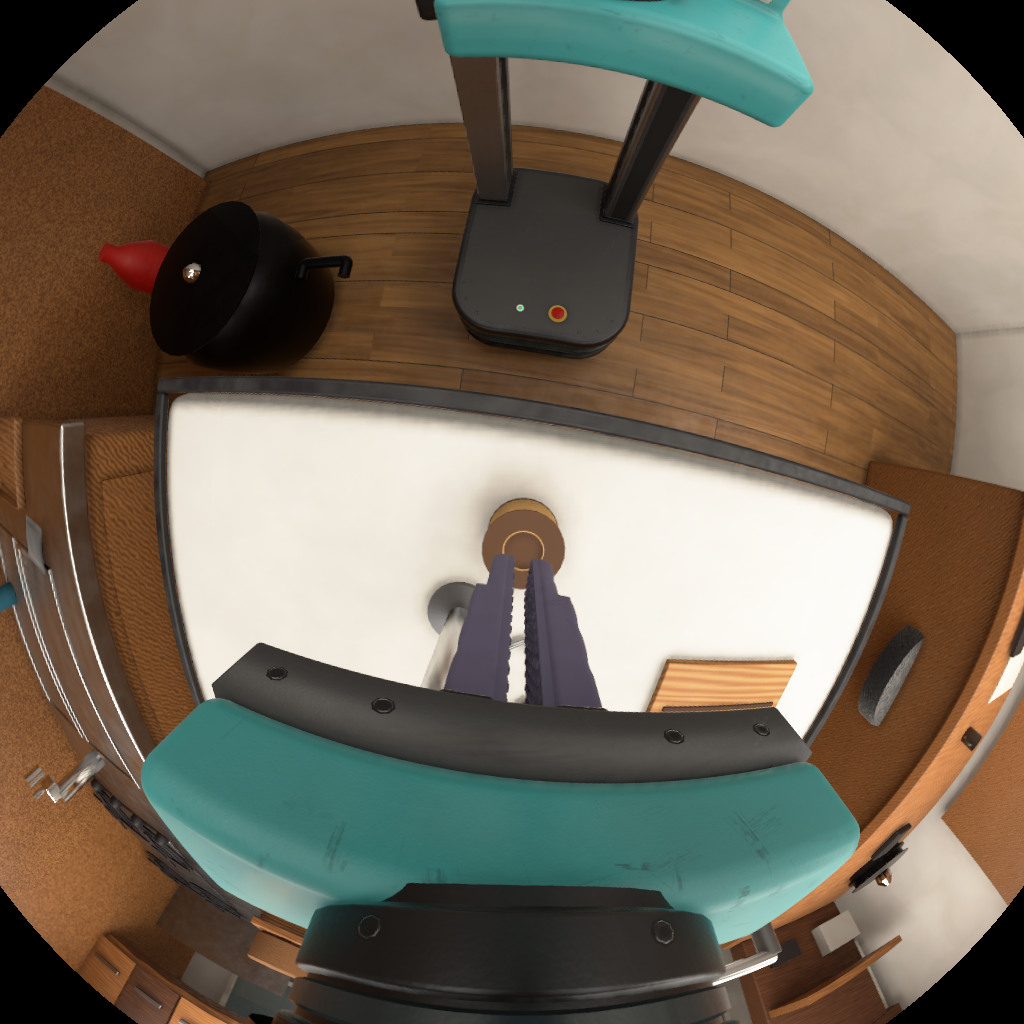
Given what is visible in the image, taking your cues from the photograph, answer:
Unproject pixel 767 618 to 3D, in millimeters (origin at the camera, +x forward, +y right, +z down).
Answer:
(401, 327, 137)

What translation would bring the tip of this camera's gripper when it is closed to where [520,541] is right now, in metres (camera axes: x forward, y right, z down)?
(0.122, 0.003, -0.010)

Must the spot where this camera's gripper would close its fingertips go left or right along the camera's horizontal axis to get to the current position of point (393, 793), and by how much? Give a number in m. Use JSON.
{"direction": "left", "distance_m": 0.022}

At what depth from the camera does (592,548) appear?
386 millimetres

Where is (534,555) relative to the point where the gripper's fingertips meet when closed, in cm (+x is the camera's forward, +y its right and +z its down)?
(12.5, 1.5, 0.2)

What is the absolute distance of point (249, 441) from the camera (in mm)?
371

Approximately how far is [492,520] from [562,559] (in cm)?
7.3

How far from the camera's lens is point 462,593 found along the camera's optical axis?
0.391 metres

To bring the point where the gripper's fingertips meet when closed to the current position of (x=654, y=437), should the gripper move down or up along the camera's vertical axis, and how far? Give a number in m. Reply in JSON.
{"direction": "up", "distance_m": 0.107}

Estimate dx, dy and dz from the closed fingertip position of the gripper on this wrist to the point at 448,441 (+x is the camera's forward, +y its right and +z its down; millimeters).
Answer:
(162, -66, -105)

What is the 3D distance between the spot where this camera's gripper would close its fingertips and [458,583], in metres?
0.201

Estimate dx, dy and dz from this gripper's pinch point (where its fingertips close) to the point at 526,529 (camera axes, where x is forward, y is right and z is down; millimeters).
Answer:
(117, 8, -21)

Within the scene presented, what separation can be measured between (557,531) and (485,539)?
62 millimetres

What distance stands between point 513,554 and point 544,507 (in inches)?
2.47

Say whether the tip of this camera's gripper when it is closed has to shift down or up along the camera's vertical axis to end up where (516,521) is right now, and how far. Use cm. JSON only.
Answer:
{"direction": "up", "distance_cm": 2.8}

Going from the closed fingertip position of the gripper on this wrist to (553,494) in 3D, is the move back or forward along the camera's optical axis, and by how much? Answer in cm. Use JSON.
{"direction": "forward", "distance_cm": 17.1}

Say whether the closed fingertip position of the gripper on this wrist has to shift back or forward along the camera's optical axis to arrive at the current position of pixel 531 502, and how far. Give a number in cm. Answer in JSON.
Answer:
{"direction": "forward", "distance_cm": 15.7}

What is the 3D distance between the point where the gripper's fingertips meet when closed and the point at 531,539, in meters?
0.123

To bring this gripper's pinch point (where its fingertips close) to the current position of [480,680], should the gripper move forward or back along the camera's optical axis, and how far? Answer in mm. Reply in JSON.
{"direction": "back", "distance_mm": 112}

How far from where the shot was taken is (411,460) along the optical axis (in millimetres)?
372
